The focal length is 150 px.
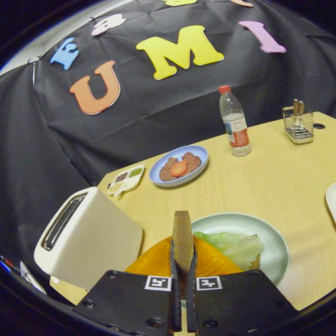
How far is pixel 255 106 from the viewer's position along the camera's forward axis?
58.3 centimetres

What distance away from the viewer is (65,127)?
0.751 meters

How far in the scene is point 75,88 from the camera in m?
0.644

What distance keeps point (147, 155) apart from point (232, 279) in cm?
80.2

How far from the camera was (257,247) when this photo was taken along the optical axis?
6.21 inches

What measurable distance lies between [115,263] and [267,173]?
0.396m

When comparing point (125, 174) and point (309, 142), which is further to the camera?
point (125, 174)

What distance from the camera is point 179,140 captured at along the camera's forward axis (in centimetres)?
76.1

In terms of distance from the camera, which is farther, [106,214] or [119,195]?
[119,195]

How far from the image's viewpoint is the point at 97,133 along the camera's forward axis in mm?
784

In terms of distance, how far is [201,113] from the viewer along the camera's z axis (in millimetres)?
662

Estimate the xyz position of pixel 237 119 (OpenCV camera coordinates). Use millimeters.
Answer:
(182, -150, 351)

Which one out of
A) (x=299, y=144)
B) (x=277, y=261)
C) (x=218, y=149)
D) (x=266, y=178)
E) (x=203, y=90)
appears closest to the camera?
(x=277, y=261)

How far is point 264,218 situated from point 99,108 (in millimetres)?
893

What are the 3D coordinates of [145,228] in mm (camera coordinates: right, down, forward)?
(-58, 166, 333)

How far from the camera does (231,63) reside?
486 mm

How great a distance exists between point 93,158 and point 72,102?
17.42 inches

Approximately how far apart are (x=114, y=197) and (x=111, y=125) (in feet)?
1.503

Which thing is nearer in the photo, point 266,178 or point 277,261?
point 277,261

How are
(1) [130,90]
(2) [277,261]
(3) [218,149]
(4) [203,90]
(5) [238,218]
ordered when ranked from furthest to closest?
(1) [130,90]
(4) [203,90]
(3) [218,149]
(5) [238,218]
(2) [277,261]

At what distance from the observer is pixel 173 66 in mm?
555

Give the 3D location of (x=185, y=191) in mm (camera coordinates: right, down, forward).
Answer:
(46, 73, 399)

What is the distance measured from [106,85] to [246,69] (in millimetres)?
717
